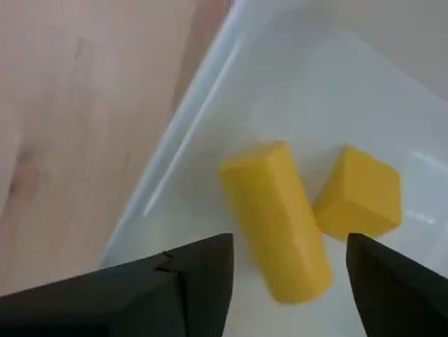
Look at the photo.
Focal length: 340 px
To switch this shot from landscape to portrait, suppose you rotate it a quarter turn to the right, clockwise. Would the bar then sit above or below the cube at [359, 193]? above
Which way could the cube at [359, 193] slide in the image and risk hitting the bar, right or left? left
